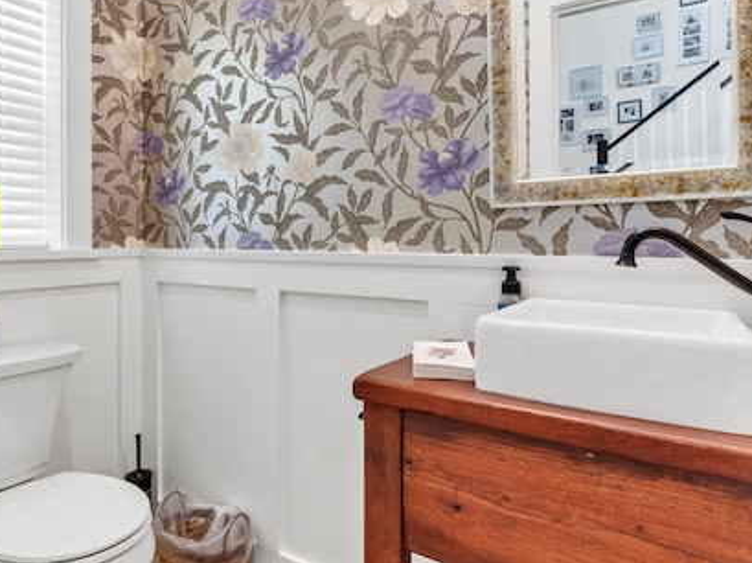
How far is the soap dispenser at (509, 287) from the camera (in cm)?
121.2
